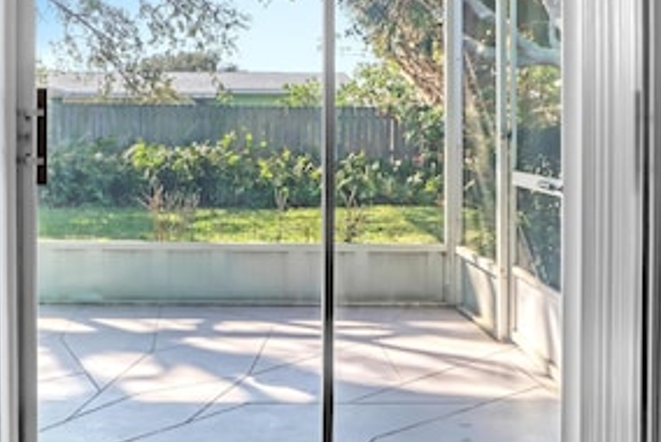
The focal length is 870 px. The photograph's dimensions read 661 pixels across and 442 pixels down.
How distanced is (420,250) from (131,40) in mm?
1125

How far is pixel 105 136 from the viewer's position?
269 cm

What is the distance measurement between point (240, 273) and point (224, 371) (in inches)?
12.7

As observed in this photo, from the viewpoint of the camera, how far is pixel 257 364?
284cm

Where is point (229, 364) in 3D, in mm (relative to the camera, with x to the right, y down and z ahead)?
(-327, 451, 2842)

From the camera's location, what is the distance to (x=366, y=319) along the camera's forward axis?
2.79 m

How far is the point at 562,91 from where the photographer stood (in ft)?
8.81

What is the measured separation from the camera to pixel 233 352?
2.84 m

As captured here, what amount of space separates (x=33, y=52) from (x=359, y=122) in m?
1.04

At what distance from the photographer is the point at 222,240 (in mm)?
2777

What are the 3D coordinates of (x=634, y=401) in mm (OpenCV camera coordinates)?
(872, 510, 2636)

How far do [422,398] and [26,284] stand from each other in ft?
4.24

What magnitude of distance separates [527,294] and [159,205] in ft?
3.92

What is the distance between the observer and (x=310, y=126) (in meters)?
2.72

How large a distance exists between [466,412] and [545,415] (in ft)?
0.82

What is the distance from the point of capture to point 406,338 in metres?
2.81

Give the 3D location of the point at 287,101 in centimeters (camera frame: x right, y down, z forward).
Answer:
(-14, -38, 270)

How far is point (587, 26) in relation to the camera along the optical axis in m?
2.50
